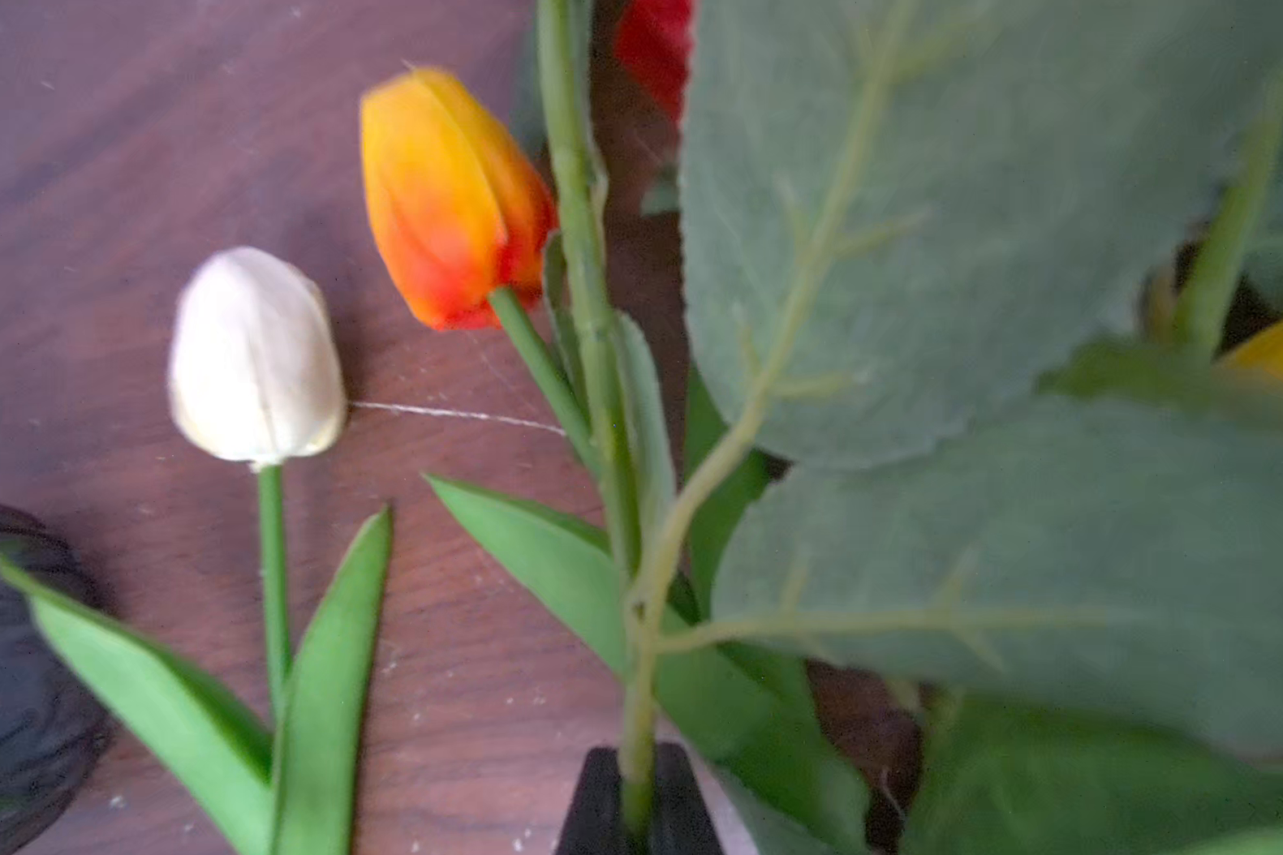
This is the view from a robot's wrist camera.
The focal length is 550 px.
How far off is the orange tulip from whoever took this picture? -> 0.10 metres
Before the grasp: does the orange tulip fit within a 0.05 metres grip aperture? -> Yes
